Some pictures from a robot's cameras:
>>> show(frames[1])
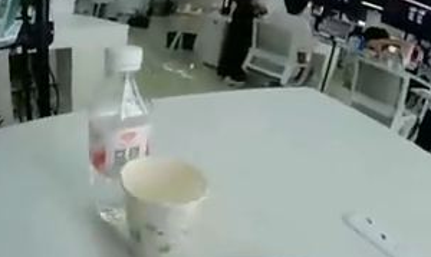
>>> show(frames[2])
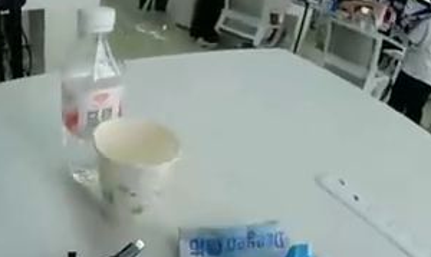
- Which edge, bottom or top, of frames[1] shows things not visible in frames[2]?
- Top
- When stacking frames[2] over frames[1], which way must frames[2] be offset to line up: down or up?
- Down
